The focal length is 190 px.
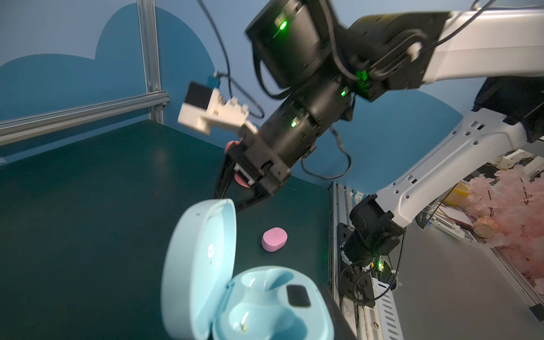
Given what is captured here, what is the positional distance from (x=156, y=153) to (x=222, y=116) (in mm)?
420

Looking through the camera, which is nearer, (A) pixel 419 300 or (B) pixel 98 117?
(A) pixel 419 300

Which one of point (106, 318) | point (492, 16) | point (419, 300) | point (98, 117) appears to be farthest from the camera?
point (98, 117)

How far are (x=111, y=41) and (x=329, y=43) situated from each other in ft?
1.998

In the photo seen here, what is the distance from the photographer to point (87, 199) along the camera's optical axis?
370mm

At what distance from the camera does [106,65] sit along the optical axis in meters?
0.501

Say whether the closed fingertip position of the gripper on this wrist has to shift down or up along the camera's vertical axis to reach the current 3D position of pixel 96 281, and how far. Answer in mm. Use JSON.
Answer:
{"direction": "down", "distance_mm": 80}

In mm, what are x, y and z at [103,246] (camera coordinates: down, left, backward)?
(95, 273, -315)

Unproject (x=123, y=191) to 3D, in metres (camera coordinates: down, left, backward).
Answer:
(0.013, 0.309, -0.407)

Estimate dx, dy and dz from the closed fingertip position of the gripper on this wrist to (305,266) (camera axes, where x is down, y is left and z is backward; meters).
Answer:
(0.109, -0.077, -0.303)

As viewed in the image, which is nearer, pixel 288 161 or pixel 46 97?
pixel 288 161

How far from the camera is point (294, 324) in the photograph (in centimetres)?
6.9

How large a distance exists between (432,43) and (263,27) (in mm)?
149

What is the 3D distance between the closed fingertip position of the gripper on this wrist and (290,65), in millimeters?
167

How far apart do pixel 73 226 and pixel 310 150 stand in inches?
16.09

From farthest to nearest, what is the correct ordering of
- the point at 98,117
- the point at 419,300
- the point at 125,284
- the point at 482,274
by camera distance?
1. the point at 482,274
2. the point at 98,117
3. the point at 419,300
4. the point at 125,284

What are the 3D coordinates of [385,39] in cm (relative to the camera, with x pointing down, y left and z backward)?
(-12.4, -10.7, -17.3)

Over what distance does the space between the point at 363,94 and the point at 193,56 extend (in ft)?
1.872

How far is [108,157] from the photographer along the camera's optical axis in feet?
1.541

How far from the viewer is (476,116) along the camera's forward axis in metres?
0.283

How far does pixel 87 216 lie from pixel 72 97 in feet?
1.027

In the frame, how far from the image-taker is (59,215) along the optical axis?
13.06 inches

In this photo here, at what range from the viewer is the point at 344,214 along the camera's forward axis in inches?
20.97

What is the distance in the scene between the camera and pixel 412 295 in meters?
0.411

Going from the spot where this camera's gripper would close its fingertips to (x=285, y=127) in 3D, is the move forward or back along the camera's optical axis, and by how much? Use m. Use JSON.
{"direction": "forward", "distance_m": 0.100}

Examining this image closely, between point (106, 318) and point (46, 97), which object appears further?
point (46, 97)

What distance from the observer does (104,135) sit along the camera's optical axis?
53.0 centimetres
